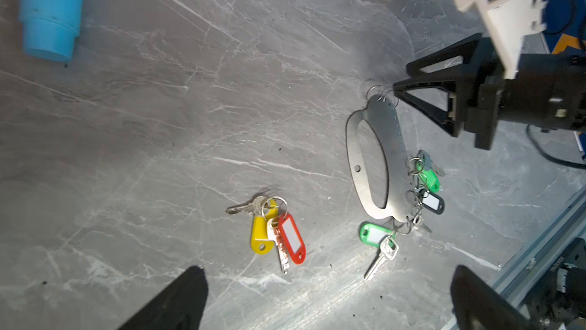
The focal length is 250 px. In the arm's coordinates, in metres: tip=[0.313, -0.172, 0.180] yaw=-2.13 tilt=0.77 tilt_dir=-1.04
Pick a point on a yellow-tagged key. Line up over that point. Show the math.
Yellow-tagged key: at (261, 245)
Spot straight below the gripper: (255, 227)
Error right in the image ≈ 0.006 m
Error up in the image ≈ -0.016 m
Image right, in the arm's axes = (cos(yaw), sin(yaw)) = (cos(-2.13), sin(-2.13)) = (-0.531, -0.848)
Image up, in the arm's axes = (-sin(yaw), cos(yaw)) = (0.848, -0.531)
Move = error right × image right + error up × image up = 0.006 × (-0.531, -0.848) + (-0.016) × (0.848, -0.531) = (-0.017, 0.003) m
New position = tip + move = (0.313, -0.172) + (-0.017, 0.003) = (0.296, -0.169) m
Length of the move = √((-0.017)² + 0.003²) = 0.017 m
Lined up before the move (within 0.02 m)? 0.017 < 0.02, so yes
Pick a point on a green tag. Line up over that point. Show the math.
Green tag: at (374, 232)
Spot straight below the gripper: (255, 227)
Error right in the image ≈ 0.136 m
Error up in the image ≈ -0.013 m
Image right, in the arm's axes = (cos(yaw), sin(yaw)) = (cos(-2.13), sin(-2.13)) = (-0.531, -0.848)
Image up, in the arm's axes = (-sin(yaw), cos(yaw)) = (0.848, -0.531)
Move = error right × image right + error up × image up = 0.136 × (-0.531, -0.848) + (-0.013) × (0.848, -0.531) = (-0.083, -0.108) m
New position = tip + move = (0.313, -0.172) + (-0.083, -0.108) = (0.230, -0.280) m
Length of the move = √((-0.083)² + (-0.108)²) = 0.136 m
Lined up before the move (within 0.02 m)? 0.136 ≥ 0.02, so no
